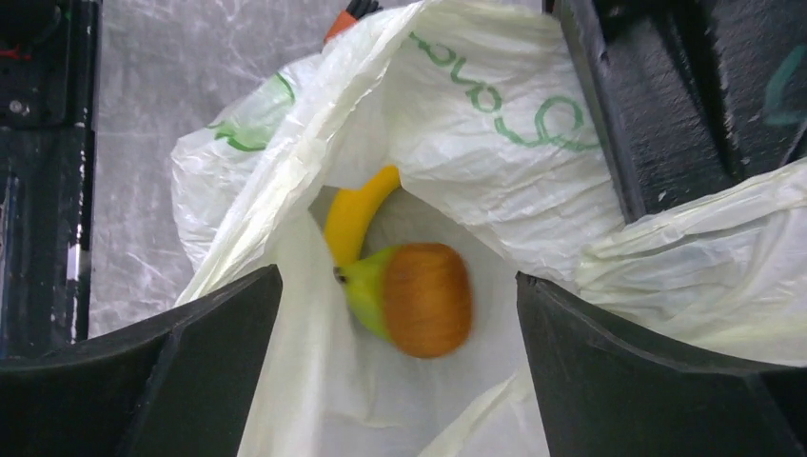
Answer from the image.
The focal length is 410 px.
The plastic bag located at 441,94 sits seven centimetres from the gripper's fingertips.
